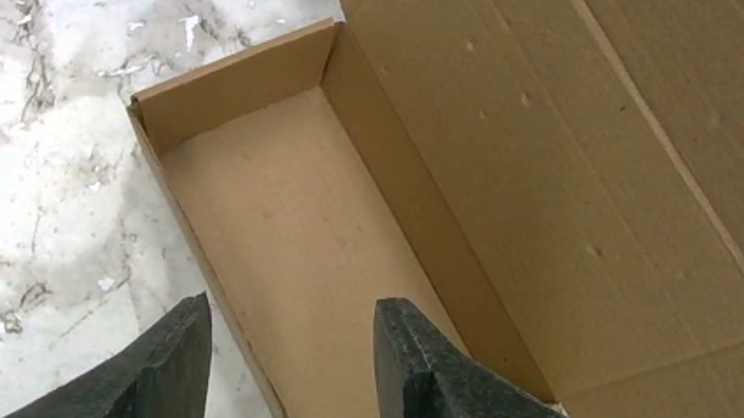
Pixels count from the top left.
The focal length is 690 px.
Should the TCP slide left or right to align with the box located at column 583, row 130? Right.
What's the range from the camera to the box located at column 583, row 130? 21.3 cm.
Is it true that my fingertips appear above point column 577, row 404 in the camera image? Yes.
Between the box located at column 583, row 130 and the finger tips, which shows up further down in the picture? The finger tips.
